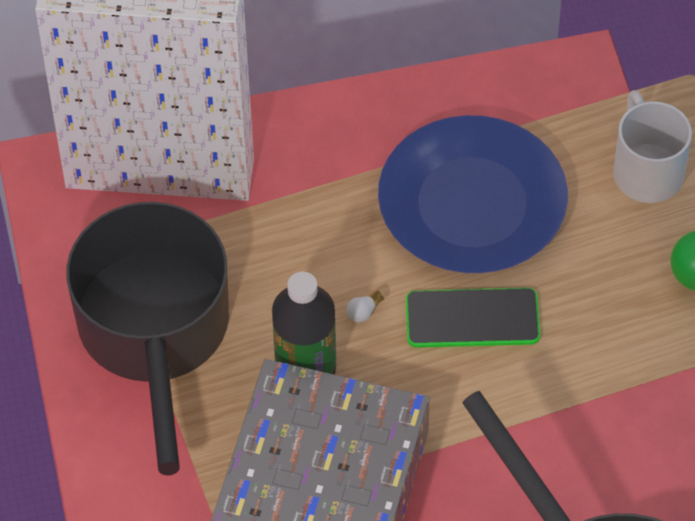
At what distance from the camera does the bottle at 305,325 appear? 2.82 metres
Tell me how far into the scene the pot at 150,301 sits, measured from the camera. 2.99 metres
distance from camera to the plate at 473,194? 3.06 metres
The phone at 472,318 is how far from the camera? 2.97 metres
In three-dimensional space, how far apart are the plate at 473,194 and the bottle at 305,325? 0.33 metres
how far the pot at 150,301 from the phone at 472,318 0.35 metres
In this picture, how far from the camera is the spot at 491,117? 3.09 metres
